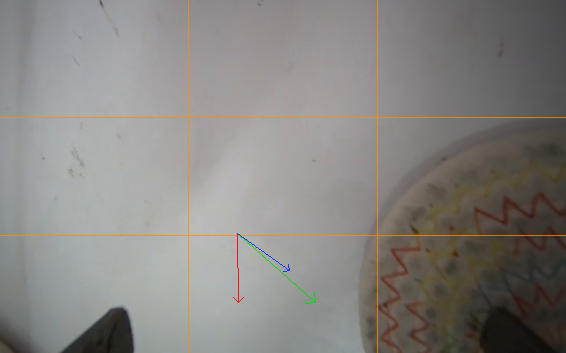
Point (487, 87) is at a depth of 90 mm.
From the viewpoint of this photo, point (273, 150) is 116 mm away.
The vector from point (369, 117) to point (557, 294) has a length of 66 mm.
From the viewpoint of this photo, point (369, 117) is 103 mm away.
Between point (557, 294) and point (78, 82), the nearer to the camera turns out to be point (557, 294).
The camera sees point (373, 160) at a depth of 106 mm.
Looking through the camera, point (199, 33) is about 113 mm away.
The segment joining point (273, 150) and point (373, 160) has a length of 32 mm.
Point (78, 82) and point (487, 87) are 138 mm apart.
